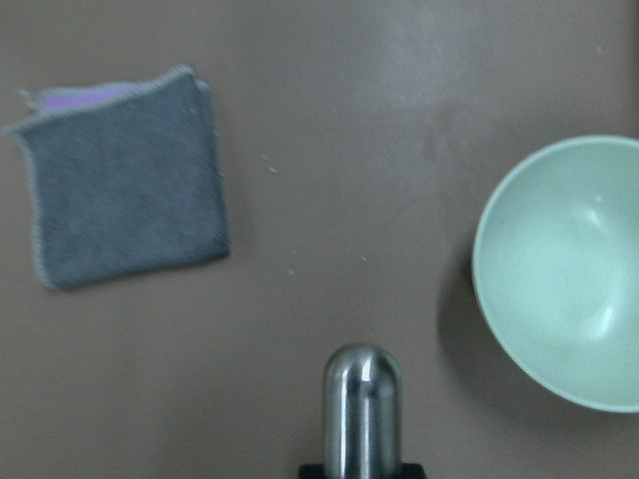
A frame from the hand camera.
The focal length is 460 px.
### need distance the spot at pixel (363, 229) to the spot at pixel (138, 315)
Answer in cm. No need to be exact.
15 centimeters

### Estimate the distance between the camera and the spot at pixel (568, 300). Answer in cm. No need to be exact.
27 centimeters

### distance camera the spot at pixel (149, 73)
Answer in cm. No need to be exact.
32 centimeters

